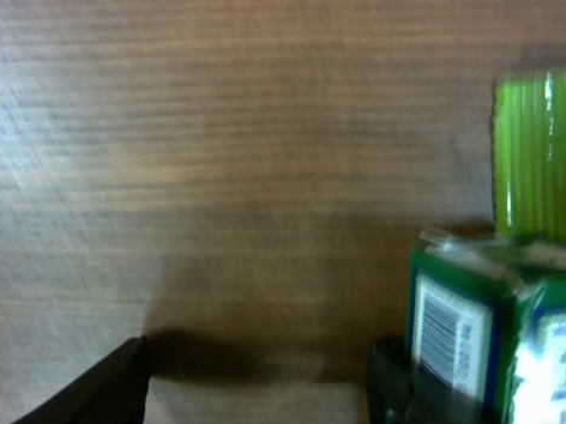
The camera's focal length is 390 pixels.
Move the end effector until it points at the small green box located at x=527, y=334 — how far in each direction, sideways and vertical? Answer: right 0.043 metres, then up 0.029 metres
